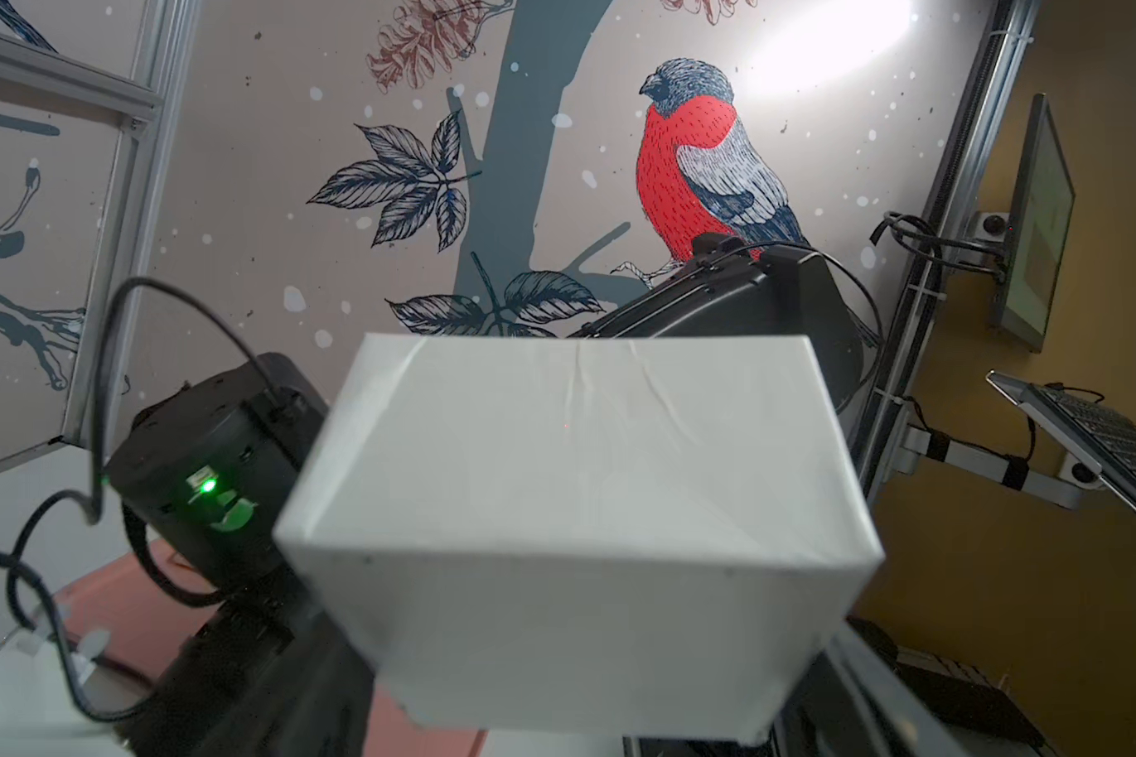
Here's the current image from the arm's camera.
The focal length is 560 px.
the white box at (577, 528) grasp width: 7.1cm.
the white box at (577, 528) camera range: 6.7cm.
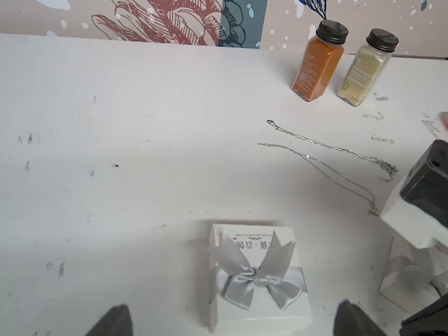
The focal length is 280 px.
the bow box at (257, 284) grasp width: 7.7cm.
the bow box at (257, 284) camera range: 21.3cm.
